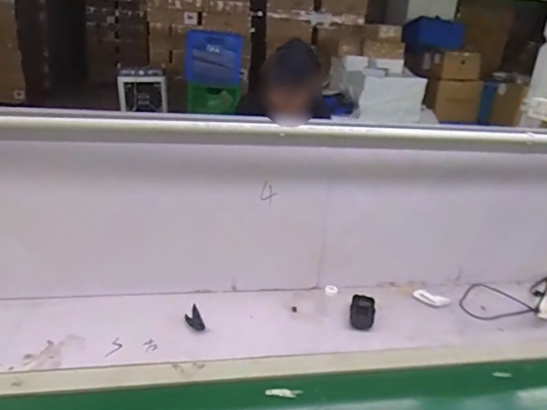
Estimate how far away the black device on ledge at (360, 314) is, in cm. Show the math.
Opposite edges: (362, 295), (362, 330)
Physical size ≈ 7.7 cm
Size in pixels = 330 - 295 = 35 px
Focal length ≈ 470 px
Depth = focal length * physical size / size in pixels = 470 * 7.7 / 35 = 103.4 cm
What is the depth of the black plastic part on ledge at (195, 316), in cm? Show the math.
Opposite edges: (193, 303), (204, 330)
Physical size ≈ 5.9 cm
Size in pixels = sqrt((204 - 193)^2 + (330 - 303)^2) = 29 px
Depth = focal length * physical size / size in pixels = 470 * 5.9 / 29 = 95.6 cm
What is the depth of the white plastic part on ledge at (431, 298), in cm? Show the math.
Opposite edges: (412, 292), (447, 304)
Physical size ≈ 8.7 cm
Size in pixels = sqrt((447 - 412)^2 + (304 - 292)^2) = 37 px
Depth = focal length * physical size / size in pixels = 470 * 8.7 / 37 = 110.5 cm
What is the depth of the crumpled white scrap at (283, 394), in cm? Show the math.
Opposite edges: (265, 391), (300, 394)
Physical size ≈ 6.1 cm
Size in pixels = sqrt((300 - 265)^2 + (394 - 391)^2) = 35 px
Depth = focal length * physical size / size in pixels = 470 * 6.1 / 35 = 81.9 cm
